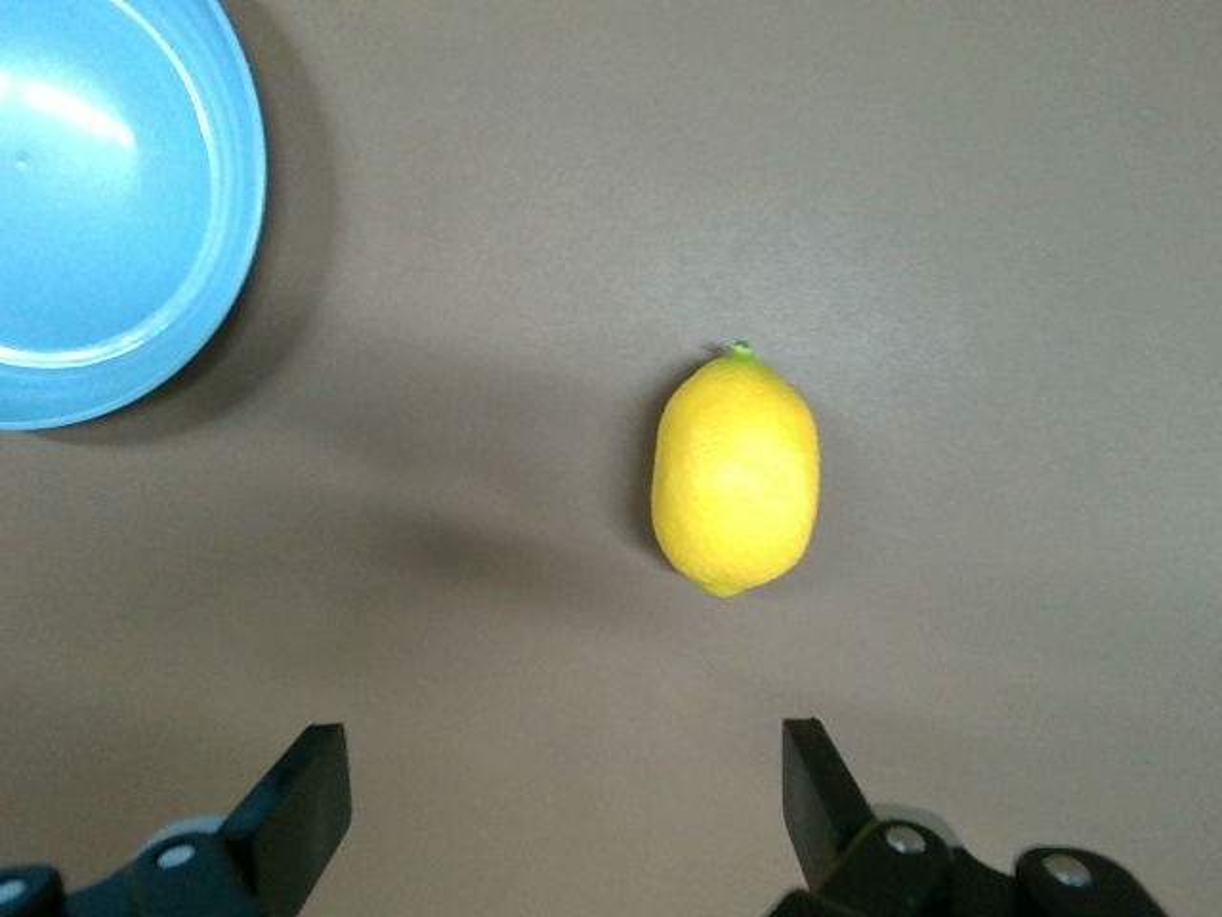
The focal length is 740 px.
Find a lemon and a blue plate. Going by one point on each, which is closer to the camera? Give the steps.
Lemon: at (736, 459), depth ≈ 24.6 cm
Blue plate: at (134, 148), depth ≈ 27.4 cm
Depths: 24.6 < 27.4
Answer: lemon
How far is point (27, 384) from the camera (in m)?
0.277
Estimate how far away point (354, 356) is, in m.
0.294
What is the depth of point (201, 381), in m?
0.294
